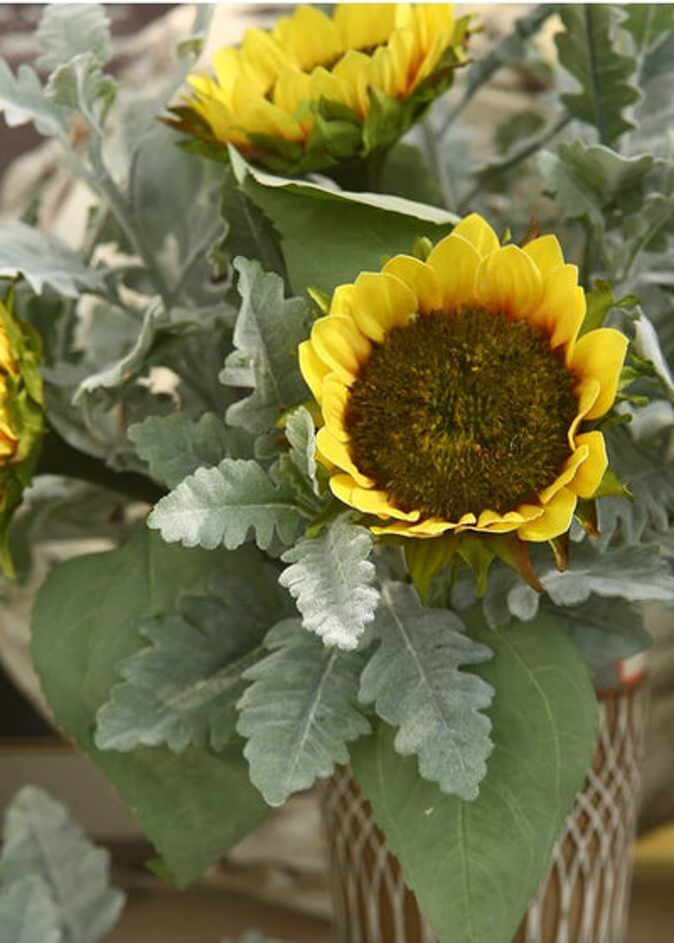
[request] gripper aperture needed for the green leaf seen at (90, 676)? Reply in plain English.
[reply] Side to side, the width of the green leaf seen at (90, 676) is about 99 millimetres.
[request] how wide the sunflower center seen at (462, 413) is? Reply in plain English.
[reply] The estimated width of the sunflower center seen at (462, 413) is 81 millimetres.
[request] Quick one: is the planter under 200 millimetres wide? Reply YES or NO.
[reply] YES
